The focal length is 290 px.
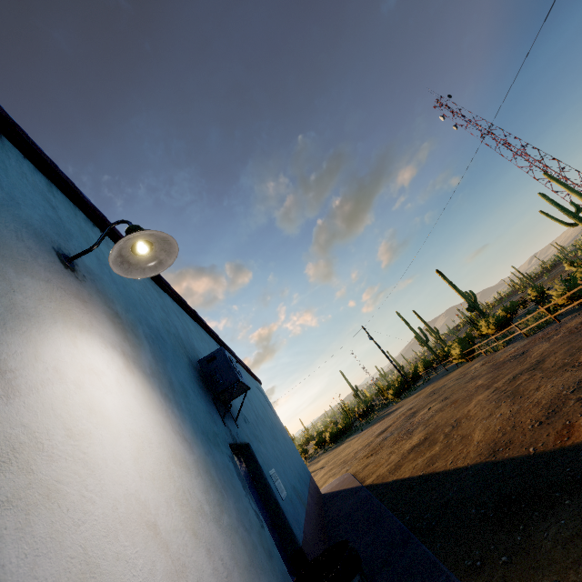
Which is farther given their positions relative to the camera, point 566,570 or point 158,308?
point 158,308

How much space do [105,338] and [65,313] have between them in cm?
35

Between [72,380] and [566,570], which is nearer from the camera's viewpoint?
[72,380]

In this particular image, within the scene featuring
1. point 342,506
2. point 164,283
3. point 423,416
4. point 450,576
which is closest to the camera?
point 450,576

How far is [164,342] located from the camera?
10.5ft

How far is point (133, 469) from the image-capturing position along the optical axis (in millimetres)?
1487

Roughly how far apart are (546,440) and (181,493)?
4.92m

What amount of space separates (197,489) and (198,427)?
0.73 meters

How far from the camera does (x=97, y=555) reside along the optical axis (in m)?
1.04

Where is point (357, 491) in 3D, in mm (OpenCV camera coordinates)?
(1854, 5561, 8070)

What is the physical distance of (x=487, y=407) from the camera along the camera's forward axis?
702cm

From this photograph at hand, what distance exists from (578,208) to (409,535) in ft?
115

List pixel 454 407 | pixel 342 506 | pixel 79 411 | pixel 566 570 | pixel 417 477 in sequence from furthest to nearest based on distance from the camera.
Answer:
pixel 454 407, pixel 342 506, pixel 417 477, pixel 566 570, pixel 79 411

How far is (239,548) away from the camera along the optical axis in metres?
2.10

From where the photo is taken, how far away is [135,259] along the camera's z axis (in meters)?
2.13

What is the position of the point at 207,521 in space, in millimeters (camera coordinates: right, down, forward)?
(-542, 1501, 1895)

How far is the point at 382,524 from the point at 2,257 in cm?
628

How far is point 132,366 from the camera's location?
214 centimetres

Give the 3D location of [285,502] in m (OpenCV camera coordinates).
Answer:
(-0.09, 3.14, 4.32)

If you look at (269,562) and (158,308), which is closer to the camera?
(269,562)

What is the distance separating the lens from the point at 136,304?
120 inches

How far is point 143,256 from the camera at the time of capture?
2.16 meters

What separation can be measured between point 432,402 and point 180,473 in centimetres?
1492
